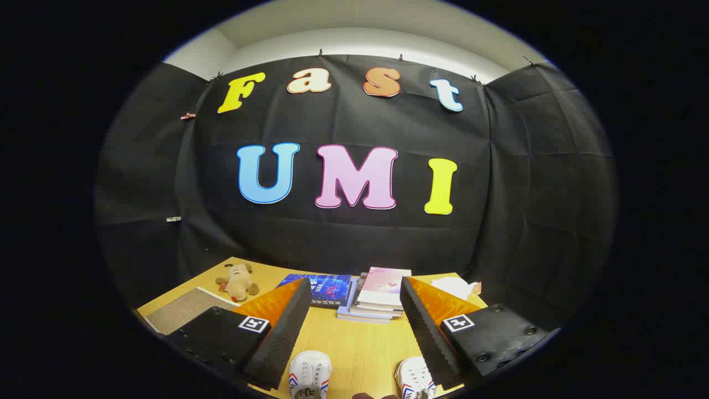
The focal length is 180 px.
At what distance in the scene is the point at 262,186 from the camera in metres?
0.791

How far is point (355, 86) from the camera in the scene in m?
0.728

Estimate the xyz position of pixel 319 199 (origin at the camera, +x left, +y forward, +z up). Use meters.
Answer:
(0.176, 0.807, 0.039)

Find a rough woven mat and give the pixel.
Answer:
(180, 313)

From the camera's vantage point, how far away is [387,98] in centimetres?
74.5

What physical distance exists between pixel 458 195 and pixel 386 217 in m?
0.400

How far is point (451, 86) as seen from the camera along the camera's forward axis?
72.2cm

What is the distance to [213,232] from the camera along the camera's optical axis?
81.7cm

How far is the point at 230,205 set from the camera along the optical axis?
2.644ft

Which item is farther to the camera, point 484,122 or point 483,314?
point 484,122

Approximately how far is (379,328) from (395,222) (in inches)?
21.19

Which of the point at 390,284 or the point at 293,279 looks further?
the point at 293,279

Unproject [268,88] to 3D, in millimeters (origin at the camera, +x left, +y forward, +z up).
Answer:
(508, 712, 762)

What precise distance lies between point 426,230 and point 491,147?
68.0cm

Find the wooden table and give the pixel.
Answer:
(360, 343)

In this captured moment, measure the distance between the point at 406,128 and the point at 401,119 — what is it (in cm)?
5.4

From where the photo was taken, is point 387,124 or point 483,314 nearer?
point 483,314

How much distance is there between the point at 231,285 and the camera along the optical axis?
468 millimetres

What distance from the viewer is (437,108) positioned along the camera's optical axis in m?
0.750
